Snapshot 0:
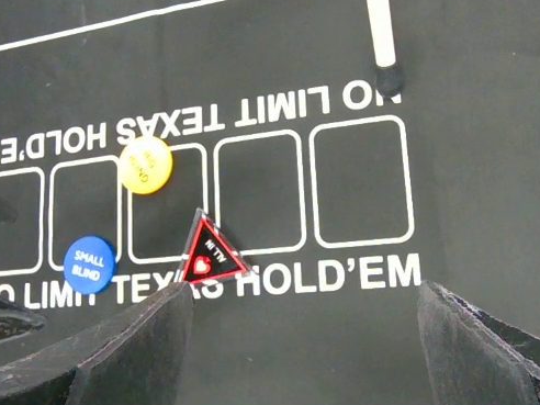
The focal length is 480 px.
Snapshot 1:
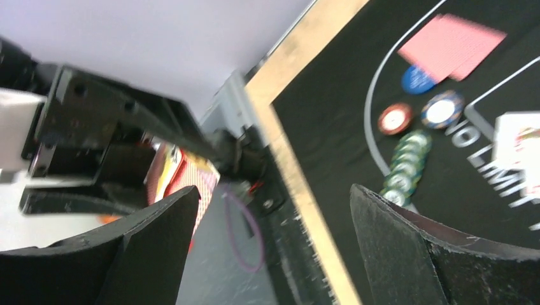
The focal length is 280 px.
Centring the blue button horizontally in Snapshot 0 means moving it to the right.
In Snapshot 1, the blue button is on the right.
